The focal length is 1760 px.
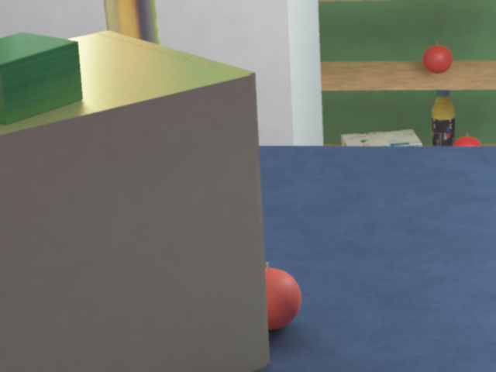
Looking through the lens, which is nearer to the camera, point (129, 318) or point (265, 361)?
point (129, 318)

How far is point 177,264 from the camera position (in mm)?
1753

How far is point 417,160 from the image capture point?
251.0 centimetres

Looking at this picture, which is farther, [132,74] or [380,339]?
[380,339]

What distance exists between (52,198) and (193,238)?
0.175 m

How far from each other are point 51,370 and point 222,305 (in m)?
0.204

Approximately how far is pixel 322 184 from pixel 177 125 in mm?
733

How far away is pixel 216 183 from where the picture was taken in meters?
1.760

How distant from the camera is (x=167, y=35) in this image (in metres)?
3.248

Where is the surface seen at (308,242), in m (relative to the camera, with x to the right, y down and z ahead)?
(0.076, 0.071, 2.207)

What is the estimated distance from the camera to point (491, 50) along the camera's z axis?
4315 mm

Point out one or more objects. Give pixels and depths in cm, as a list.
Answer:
- box (37, 75): 164.4 cm

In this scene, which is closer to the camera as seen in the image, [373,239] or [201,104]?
[201,104]

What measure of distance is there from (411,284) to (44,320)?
54.4cm

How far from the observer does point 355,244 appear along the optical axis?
219.3 cm

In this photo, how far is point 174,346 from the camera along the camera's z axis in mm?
1774

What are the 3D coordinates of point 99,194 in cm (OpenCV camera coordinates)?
(-14.1, 0.8, 167.7)

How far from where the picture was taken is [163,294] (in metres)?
1.751
